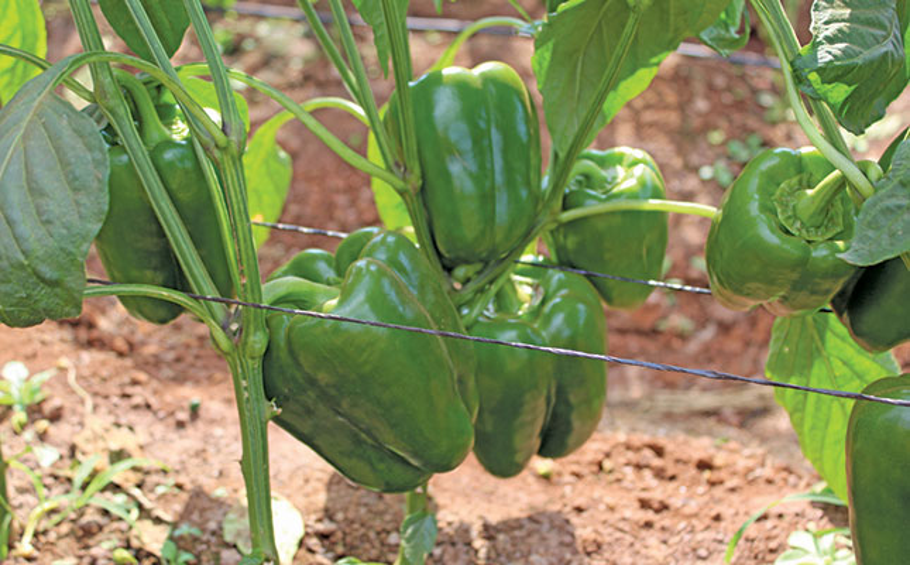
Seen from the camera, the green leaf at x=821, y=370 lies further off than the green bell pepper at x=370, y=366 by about 0.095 metres.
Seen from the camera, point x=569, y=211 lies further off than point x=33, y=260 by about 0.203 metres.
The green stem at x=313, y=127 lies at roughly 0.618 metres from the camera.
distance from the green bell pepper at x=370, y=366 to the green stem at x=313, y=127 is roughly 0.105 metres
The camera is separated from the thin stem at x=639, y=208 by 0.667 metres.
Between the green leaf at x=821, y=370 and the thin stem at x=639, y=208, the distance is 0.114 metres.
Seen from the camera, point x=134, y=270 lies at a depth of 0.622 metres.
